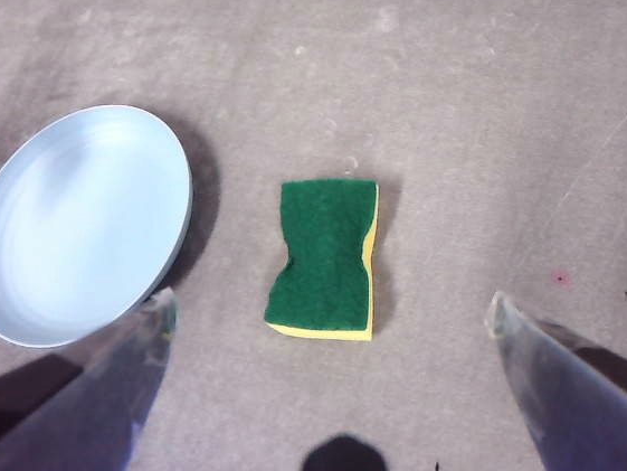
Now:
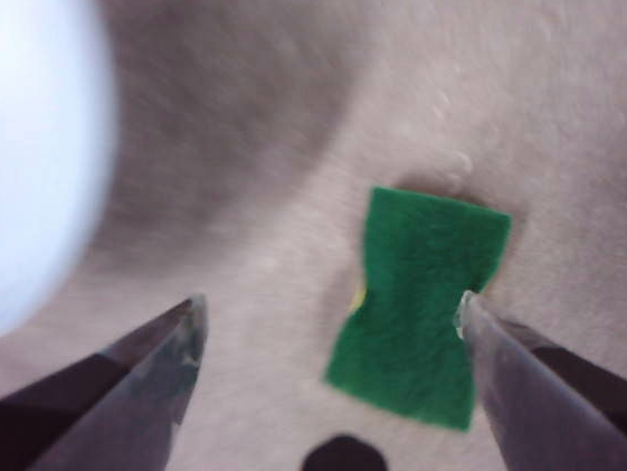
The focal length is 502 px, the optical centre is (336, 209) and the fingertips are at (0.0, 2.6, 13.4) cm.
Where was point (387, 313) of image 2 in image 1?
[301, 263]
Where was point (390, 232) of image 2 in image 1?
[296, 209]
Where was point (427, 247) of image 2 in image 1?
[320, 212]
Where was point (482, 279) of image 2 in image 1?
[362, 227]
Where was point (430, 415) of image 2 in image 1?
[338, 324]
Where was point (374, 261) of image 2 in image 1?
[289, 232]
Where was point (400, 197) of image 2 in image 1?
[299, 184]
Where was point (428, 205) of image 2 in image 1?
[318, 184]
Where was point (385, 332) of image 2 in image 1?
[302, 276]
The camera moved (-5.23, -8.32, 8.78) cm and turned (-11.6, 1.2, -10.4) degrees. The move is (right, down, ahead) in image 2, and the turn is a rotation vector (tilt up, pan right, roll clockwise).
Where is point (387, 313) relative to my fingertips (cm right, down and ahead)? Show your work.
Match in image 1: (301, 263)
Lens distortion: small
Without the rotation = (301, 263) rotated by (11.6, -1.2, 10.4) degrees = (290, 153)
Shift in y = 153 − 313 = -160 px
Pixels from centre = 153 − 209 = -56 px
Depth = (focal length × move down − pixels from centre × move ahead) ÷ shift = (502 × (-8.32) − (-56) × 8.78) ÷ (-160) = (-4176.64 − (-491.68)) ÷ (-160) = -3684.96 ÷ (-160) = 23.0 cm
Right of the camera = (x − centre x) × depth ÷ focal length = (387 − 336) × 23.0 ÷ 502 = 2.3 cm
Down from the camera = (y − centre y) × depth ÷ focal length = (313 − 209) × 23.0 ÷ 502 = 4.8 cm
From the fingertips = (right, down, depth) − fingertips = (2.3, 4.8, 23.0) − (0.0, 2.6, 13.4) = (2.3, 2.2, 9.6) cm
Between the fingers? no
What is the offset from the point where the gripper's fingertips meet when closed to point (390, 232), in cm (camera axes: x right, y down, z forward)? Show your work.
Match in image 1: (296, 209)
Lens distortion: small
Without the rotation = (296, 209) rotated by (11.6, -1.2, 10.4) degrees = (294, 98)
Shift in y = 98 − 232 = -134 px
Pixels from centre = 98 − 209 = -111 px
Depth = (focal length × move down − pixels from centre × move ahead) ÷ shift = (502 × (-8.32) − (-111) × 8.78) ÷ (-134) = (-4176.64 − (-974.58)) ÷ (-134) = -3202.06 ÷ (-134) = 23.9 cm
Right of the camera = (x − centre x) × depth ÷ focal length = (390 − 336) × 23.9 ÷ 502 = 2.6 cm
Down from the camera = (y − centre y) × depth ÷ focal length = (232 − 209) × 23.9 ÷ 502 = 1.1 cm
From the fingertips = (right, down, depth) − fingertips = (2.6, 1.1, 23.9) − (0.0, 2.6, 13.4) = (2.6, -1.5, 10.5) cm
Between the fingers? no
